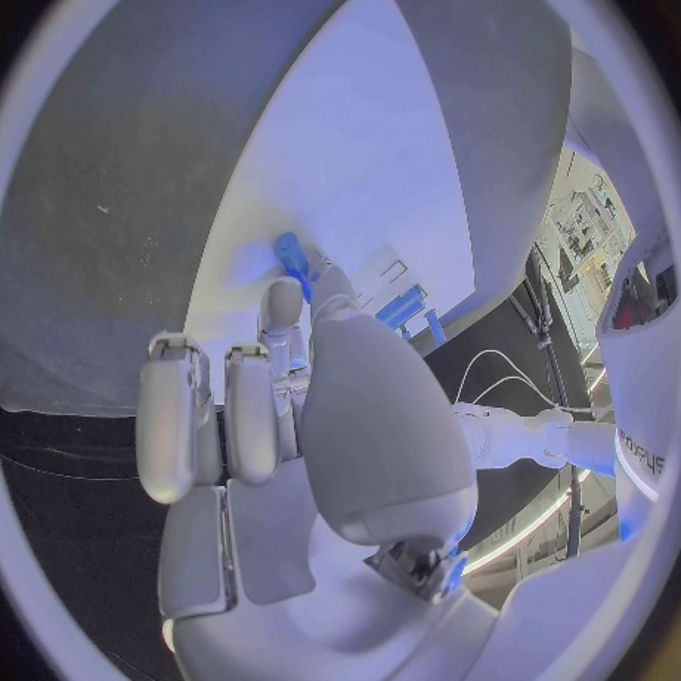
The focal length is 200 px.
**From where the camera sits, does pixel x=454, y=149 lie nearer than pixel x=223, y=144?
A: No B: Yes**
A

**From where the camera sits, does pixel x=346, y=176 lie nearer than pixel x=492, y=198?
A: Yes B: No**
A

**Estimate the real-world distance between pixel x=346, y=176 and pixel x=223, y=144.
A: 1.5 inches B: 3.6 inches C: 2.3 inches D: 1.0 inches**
C

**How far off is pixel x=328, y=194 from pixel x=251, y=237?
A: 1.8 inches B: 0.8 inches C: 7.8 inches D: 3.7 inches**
A

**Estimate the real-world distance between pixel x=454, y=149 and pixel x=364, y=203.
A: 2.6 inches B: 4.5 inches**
A

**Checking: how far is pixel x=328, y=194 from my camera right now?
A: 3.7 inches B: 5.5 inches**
A

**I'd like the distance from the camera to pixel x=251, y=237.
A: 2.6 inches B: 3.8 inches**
B

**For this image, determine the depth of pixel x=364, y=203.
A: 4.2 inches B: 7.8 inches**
A

